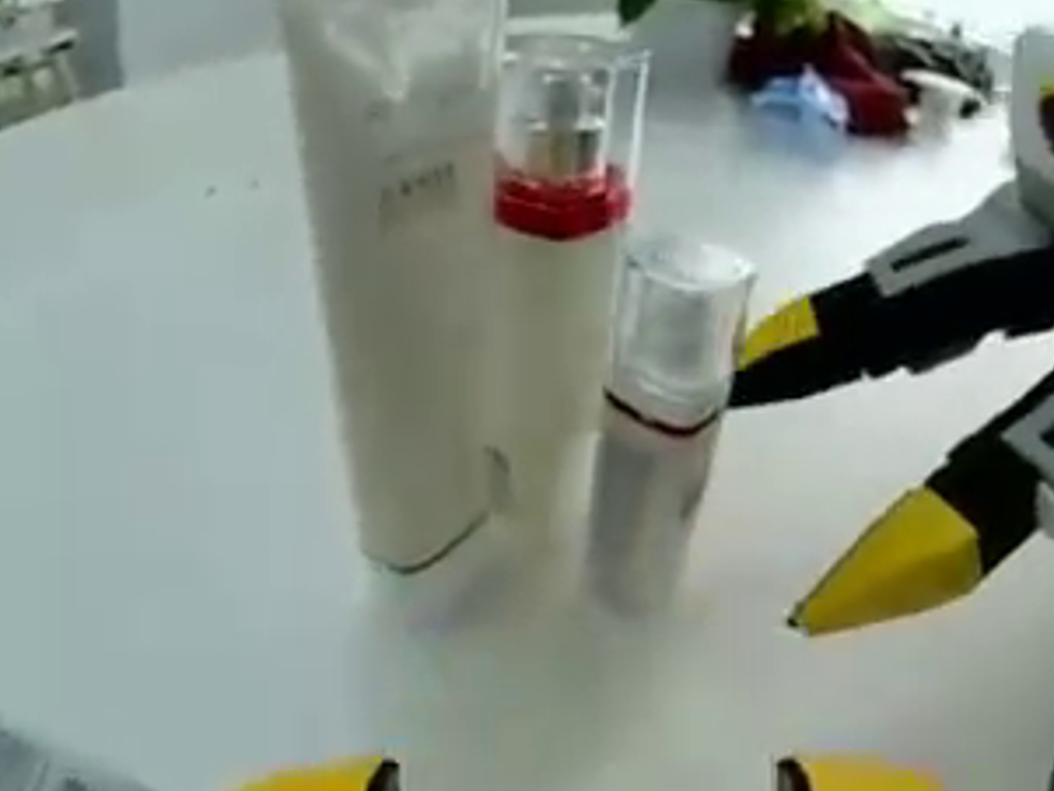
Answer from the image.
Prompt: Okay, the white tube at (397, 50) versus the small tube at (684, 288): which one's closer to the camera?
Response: white tube

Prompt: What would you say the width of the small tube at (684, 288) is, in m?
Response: 0.030

